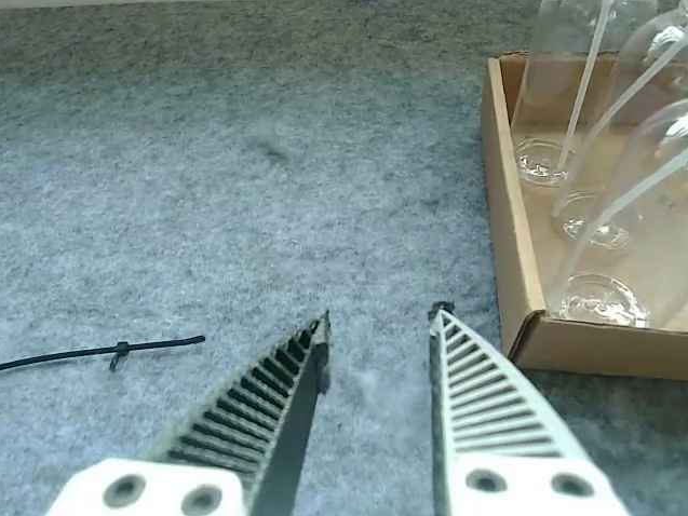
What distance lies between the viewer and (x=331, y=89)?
30.6 cm

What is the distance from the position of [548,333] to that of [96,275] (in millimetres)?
194

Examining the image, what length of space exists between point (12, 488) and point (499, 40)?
0.35 m

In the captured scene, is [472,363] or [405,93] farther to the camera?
[405,93]

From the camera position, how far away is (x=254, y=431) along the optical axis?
3.48 inches

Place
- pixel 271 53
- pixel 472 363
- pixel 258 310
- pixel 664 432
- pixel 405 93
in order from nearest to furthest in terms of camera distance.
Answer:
pixel 472 363
pixel 664 432
pixel 258 310
pixel 405 93
pixel 271 53

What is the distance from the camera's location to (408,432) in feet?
0.57

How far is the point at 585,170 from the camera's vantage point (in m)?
0.25

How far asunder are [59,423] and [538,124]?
262mm

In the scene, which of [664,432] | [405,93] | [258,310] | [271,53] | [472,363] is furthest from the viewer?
[271,53]

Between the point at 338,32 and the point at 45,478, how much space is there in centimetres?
31.1

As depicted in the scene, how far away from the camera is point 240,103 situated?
0.993 ft

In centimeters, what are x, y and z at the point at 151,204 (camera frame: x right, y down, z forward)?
(-10.0, -2.8, 25.4)

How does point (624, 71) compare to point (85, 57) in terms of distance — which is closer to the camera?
point (624, 71)

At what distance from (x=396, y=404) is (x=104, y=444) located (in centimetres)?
10.8

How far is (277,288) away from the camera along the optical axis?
0.22 metres

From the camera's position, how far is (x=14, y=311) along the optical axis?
0.22 m

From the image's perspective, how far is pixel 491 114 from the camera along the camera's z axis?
23.1cm

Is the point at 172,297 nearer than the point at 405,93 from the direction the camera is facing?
Yes

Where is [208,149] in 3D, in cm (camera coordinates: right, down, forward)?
(-7.7, -6.2, 27.7)

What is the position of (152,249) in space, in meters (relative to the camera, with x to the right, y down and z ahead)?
(-0.092, -0.004, 0.235)

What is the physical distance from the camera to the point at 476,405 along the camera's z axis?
8.8 cm

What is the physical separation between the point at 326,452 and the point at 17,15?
1.431ft
